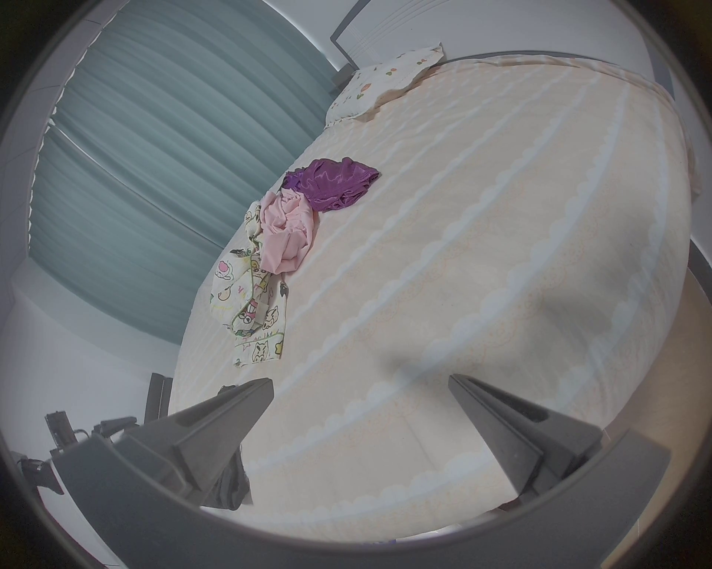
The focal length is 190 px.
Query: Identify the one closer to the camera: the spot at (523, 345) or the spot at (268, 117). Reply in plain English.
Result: the spot at (523, 345)
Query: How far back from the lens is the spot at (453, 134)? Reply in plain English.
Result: Roughly 230 mm.
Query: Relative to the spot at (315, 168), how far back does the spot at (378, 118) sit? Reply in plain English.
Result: 159 mm, approximately.
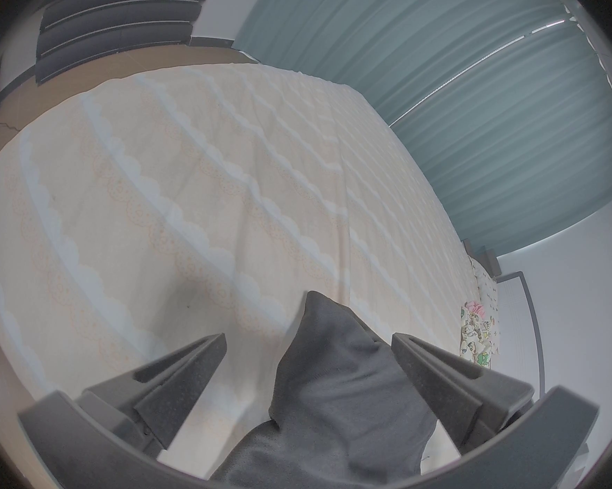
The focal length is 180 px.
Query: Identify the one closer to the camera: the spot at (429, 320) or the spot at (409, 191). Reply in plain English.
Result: the spot at (429, 320)
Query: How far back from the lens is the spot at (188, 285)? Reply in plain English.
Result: Roughly 107 mm.
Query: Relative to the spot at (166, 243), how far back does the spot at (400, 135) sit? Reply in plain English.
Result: 1088 mm, approximately.
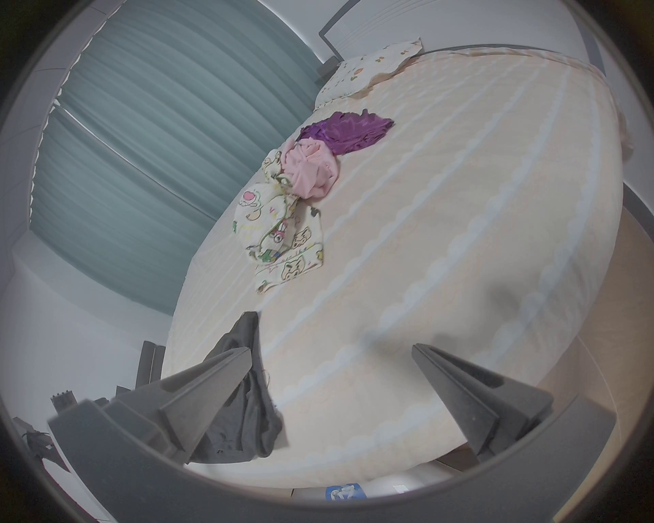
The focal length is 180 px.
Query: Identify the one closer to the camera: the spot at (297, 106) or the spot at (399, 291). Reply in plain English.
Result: the spot at (399, 291)
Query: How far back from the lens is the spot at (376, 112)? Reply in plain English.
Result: Roughly 371 mm.
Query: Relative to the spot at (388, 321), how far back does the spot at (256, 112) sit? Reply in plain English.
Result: 958 mm, approximately.
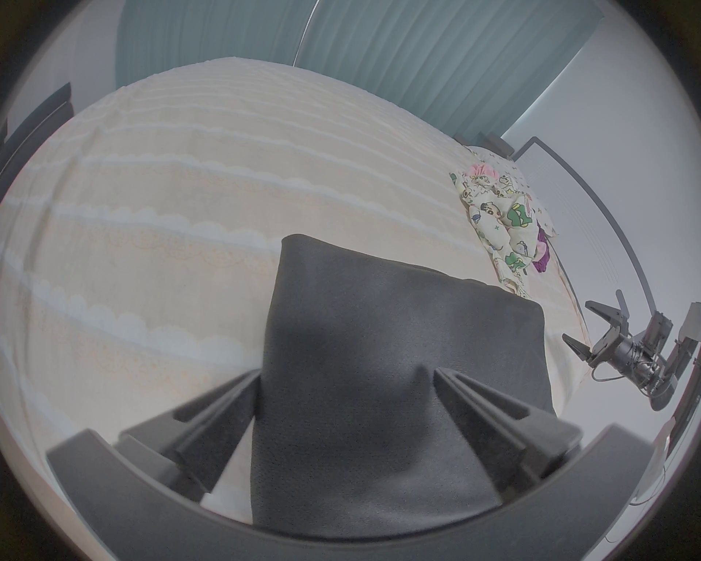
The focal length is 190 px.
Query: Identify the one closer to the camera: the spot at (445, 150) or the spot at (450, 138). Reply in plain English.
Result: the spot at (445, 150)
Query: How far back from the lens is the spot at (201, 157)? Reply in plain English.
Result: Roughly 135 mm.
